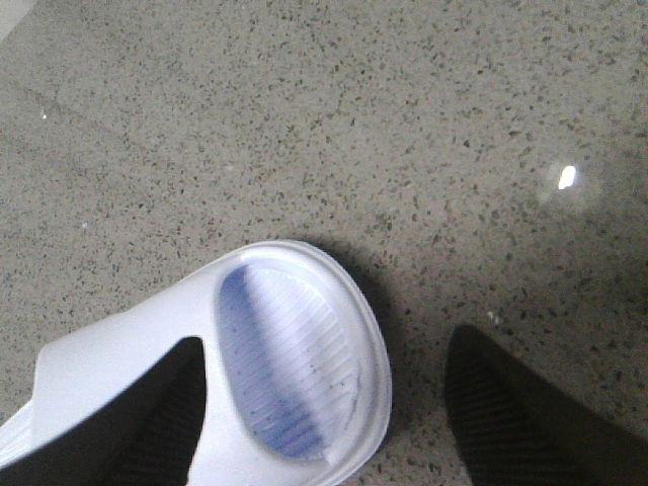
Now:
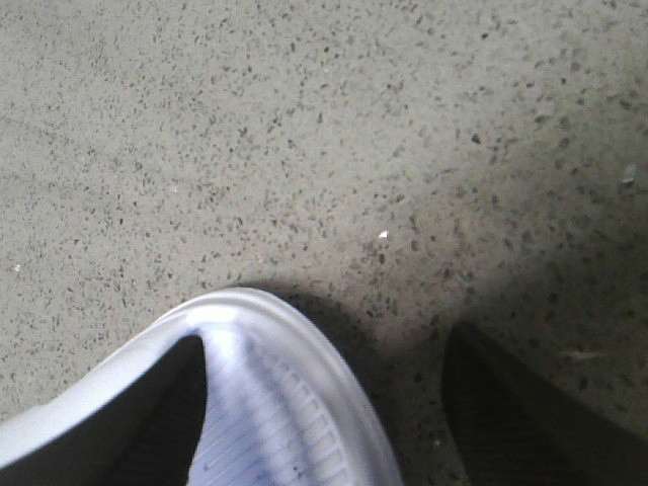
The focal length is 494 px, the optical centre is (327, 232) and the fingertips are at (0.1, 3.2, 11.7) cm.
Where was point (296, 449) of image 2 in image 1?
[314, 353]
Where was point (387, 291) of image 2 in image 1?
[391, 249]
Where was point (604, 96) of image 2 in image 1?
[557, 119]
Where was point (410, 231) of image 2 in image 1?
[412, 207]
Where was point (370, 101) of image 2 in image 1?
[392, 112]
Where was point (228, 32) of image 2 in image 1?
[286, 52]
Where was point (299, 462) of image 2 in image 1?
[315, 361]
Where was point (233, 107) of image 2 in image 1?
[284, 109]
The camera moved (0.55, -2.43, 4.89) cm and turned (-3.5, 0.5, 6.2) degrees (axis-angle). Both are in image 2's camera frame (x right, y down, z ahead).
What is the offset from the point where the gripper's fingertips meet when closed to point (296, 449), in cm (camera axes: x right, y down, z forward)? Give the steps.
Same point in image 1: (314, 353)
Lens distortion: small
Without the rotation = (314, 353) rotated by (3.5, -0.5, -6.2) degrees = (321, 322)
Disparity in y = 322 - 449 = -127 px
Pixels from centre = 322 - 232 = 90 px
Depth = (focal length · move down - pixels from centre · move ahead) / disparity = (494 · (-2.43) - 90 · 4.89) / (-127) = (-1200.42 - 440.1) / (-127) = -1640.52 / (-127) = 12.9 cm
Right of the camera = (x - centre x) · depth / focal length = (296 - 327) · 12.9 / 494 = -0.8 cm
Down from the camera = (y - centre y) · depth / focal length = (449 - 232) · 12.9 / 494 = 5.7 cm
Offset = (right, down, depth) - fingertips = (-0.8, 5.7, 12.9) - (0.1, 3.2, 11.7) = (-0.9, 2.5, 1.2) cm
Would closing now pinch that exact spot? no
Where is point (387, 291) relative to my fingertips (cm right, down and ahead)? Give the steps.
Same point in image 1: (391, 249)
Lens distortion: small
Without the rotation = (391, 249) rotated by (3.5, -0.5, -6.2) degrees = (386, 212)
Disparity in y = 212 - 291 = -79 px
Pixels from centre = 212 - 232 = -20 px
Depth = (focal length · move down - pixels from centre · move ahead) / disparity = (494 · (-2.43) - (-20) · 4.89) / (-79) = (-1200.42 - (-97.8)) / (-79) = -1102.62 / (-79) = 14.0 cm
Right of the camera = (x - centre x) · depth / focal length = (387 - 327) · 14.0 / 494 = 1.7 cm
Down from the camera = (y - centre y) · depth / focal length = (291 - 232) · 14.0 / 494 = 1.7 cm
Offset = (right, down, depth) - fingertips = (1.7, 1.7, 14.0) - (0.1, 3.2, 11.7) = (1.6, -1.5, 2.3) cm
Would closing now pinch that exact spot? no
